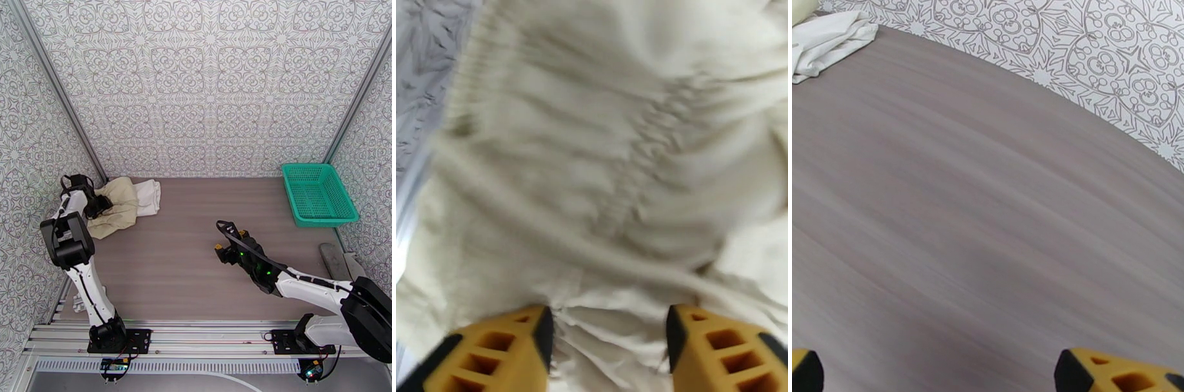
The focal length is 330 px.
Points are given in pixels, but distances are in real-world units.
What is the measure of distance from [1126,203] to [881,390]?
318mm

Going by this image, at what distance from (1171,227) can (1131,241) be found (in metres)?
0.09

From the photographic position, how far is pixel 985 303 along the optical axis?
234mm

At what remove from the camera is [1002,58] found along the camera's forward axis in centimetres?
50.8

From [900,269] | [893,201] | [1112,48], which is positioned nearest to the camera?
[900,269]

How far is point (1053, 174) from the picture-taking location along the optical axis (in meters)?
0.35

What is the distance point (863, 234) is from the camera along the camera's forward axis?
0.793 ft

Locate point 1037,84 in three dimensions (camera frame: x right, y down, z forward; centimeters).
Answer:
(8.2, -17.6, 48.5)

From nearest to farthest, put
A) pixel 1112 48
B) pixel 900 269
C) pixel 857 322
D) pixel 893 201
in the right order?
pixel 857 322
pixel 900 269
pixel 893 201
pixel 1112 48

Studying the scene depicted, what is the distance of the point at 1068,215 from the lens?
0.32 metres

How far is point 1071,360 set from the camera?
8.3cm

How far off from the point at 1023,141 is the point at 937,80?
0.491ft

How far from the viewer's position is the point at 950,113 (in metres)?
0.37

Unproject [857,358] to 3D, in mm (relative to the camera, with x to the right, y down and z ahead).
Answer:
(-83, 107, 180)

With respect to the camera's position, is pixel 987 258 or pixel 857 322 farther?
pixel 987 258

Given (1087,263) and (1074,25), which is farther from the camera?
(1074,25)

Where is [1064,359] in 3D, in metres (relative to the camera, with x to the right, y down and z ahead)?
(0.025, 0.050, 0.088)

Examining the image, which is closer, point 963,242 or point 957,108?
point 963,242

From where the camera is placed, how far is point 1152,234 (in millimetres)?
338

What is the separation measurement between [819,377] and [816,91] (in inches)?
14.22

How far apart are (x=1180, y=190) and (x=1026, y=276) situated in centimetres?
31.4

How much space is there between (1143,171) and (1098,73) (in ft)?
0.55

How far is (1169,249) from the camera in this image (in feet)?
1.09
